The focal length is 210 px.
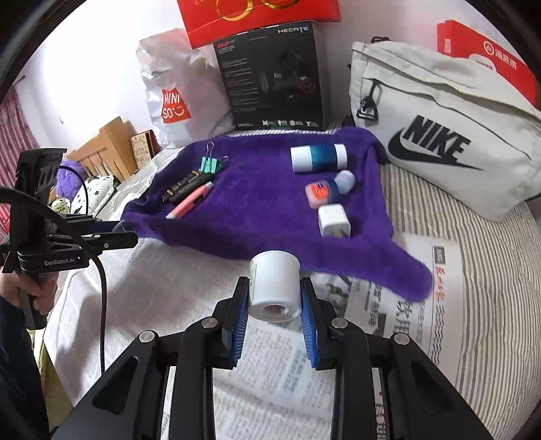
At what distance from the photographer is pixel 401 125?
0.717 feet

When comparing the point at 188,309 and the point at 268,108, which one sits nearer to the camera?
the point at 188,309

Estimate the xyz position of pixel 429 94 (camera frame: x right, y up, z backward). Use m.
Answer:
(0.199, 0.175, -0.168)

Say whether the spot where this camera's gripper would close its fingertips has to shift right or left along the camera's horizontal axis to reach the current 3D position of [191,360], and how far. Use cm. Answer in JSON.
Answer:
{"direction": "left", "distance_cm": 2.8}

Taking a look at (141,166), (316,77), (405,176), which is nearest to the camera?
(405,176)

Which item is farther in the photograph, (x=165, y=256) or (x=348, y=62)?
(x=348, y=62)

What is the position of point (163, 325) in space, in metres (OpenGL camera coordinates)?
(-0.110, -0.094, -0.169)

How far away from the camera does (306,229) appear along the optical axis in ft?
0.71

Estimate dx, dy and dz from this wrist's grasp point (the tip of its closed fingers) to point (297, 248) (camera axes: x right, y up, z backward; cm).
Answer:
(1.8, 2.1, -4.3)

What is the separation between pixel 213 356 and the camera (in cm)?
6.2

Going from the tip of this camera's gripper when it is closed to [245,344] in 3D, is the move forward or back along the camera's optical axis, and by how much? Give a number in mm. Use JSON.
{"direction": "forward", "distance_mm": 23}

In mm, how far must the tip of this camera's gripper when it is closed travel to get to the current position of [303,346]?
60

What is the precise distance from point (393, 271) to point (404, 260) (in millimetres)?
13

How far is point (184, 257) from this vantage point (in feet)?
0.75

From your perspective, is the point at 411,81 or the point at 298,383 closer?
the point at 298,383

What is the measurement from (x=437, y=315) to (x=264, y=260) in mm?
157

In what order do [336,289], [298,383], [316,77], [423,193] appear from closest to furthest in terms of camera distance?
[298,383], [336,289], [423,193], [316,77]

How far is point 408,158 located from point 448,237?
0.414 ft

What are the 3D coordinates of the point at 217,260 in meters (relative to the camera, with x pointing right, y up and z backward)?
(-0.061, -0.032, -0.216)

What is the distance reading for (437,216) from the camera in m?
0.20

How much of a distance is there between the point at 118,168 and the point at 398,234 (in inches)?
47.35

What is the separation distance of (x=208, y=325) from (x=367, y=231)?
0.491 feet

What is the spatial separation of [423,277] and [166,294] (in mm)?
249

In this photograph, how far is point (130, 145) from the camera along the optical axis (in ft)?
2.43

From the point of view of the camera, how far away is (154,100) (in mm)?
377

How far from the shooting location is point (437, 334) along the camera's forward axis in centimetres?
11.7

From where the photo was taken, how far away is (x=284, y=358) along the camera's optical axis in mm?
140
